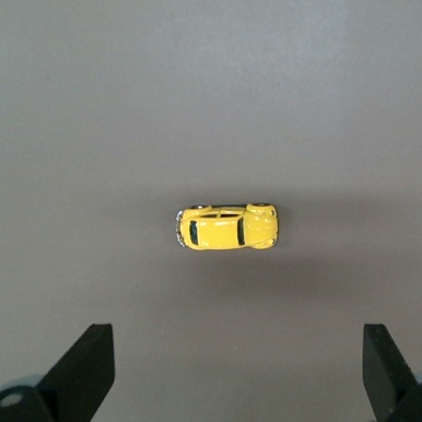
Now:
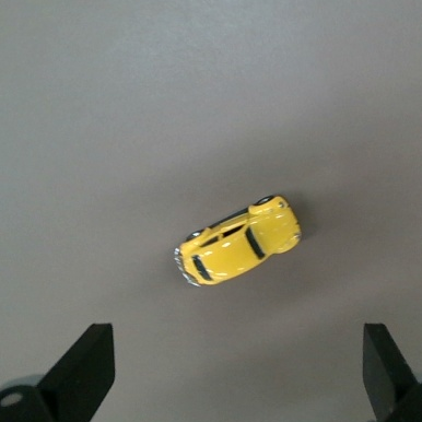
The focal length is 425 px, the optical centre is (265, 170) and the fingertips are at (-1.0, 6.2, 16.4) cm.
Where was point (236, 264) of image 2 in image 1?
[220, 241]
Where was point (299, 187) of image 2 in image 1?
[290, 206]
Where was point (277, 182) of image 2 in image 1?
[275, 195]
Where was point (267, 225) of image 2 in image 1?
[254, 223]
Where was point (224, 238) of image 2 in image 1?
[220, 218]
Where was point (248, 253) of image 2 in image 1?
[233, 236]
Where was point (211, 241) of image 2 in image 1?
[210, 215]
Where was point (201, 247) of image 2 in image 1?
[200, 217]
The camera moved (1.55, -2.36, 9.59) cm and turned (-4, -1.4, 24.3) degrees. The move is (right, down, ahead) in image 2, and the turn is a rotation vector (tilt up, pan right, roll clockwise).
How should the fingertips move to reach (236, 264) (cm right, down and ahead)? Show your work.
In image 1: (220, 241)
Lens distortion: small
With the camera's turn undone = (220, 241) rotated by (4, 1.4, -24.3) degrees = (257, 221)
Shift in y = 221 - 264 = -43 px
Pixels from centre = 221 - 170 = 51 px
Depth = (focal length · move down - pixels from centre · move ahead) / shift = (425 · (-2.36) - 51 · 9.59) / (-43) = (-1003 - 489.09) / (-43) = -1492.09 / (-43) = 34.7 cm
Right of the camera = (x - centre x) · depth / focal length = (236 - 265) · 34.7 / 425 = -2.4 cm
Down from the camera = (y - centre y) · depth / focal length = (264 - 170) · 34.7 / 425 = 7.7 cm
From the fingertips = (right, down, depth) - fingertips = (-2.4, 7.7, 34.7) - (-1.0, 6.2, 16.4) = (-1.4, 1.5, 18.3) cm
Between the fingers? no
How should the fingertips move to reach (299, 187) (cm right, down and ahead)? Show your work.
In image 1: (290, 206)
Lens distortion: small
With the camera's turn undone = (290, 206) rotated by (4, 1.4, -24.3) degrees = (306, 162)
Shift in y = 162 - 187 = -25 px
Pixels from centre = 162 - 170 = -8 px
Depth = (focal length · move down - pixels from centre · move ahead) / shift = (425 · (-2.36) - (-8) · 9.59) / (-25) = (-1003 - (-76.72)) / (-25) = -926.28 / (-25) = 37.1 cm
Right of the camera = (x - centre x) · depth / focal length = (299 - 265) · 37.1 / 425 = 3.0 cm
Down from the camera = (y - centre y) · depth / focal length = (187 - 170) · 37.1 / 425 = 1.5 cm
From the fingertips = (right, down, depth) - fingertips = (3.0, 1.5, 37.1) - (-1.0, 6.2, 16.4) = (4.0, -4.7, 20.7) cm
Between the fingers? no
